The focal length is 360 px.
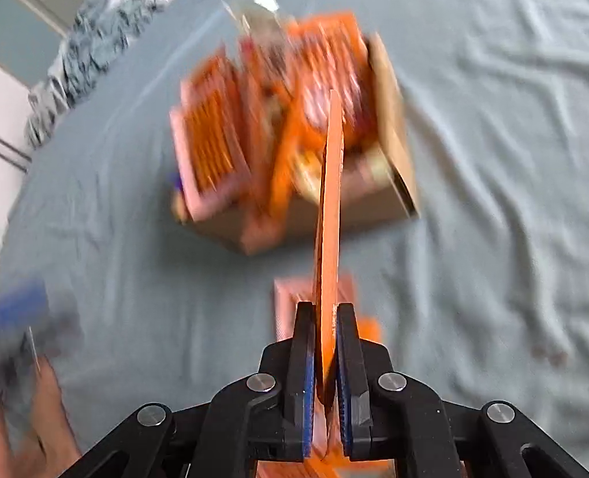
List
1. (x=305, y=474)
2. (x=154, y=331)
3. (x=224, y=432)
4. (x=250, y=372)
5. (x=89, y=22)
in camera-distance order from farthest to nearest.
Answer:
(x=89, y=22) > (x=154, y=331) > (x=250, y=372) > (x=305, y=474) > (x=224, y=432)

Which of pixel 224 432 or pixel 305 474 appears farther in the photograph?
pixel 305 474

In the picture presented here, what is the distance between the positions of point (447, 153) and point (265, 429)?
0.255m

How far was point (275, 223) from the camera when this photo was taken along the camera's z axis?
20.7 centimetres

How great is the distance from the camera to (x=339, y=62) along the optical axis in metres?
0.243

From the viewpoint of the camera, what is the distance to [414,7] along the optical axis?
335 mm

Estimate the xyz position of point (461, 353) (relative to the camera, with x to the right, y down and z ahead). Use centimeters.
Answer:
(11.1, 7.8, 21.3)

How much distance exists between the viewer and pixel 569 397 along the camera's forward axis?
162 millimetres

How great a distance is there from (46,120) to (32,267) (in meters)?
0.551

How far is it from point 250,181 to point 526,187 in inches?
7.86

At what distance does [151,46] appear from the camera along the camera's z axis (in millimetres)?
692

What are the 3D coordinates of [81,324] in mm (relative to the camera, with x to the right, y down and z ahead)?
(-305, 124, 433)

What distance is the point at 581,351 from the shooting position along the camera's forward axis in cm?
16.7

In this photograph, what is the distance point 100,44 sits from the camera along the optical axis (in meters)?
0.777

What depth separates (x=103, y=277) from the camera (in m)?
0.436

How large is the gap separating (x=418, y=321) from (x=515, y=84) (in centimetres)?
22.0

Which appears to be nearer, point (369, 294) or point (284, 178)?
point (284, 178)

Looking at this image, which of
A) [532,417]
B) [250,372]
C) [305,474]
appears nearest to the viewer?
[532,417]

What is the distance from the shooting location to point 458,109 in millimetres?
268

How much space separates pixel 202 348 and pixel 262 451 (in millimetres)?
267

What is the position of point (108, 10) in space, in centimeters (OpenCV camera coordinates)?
(-55.0, -63.8, 75.9)

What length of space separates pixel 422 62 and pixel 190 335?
1.153 ft
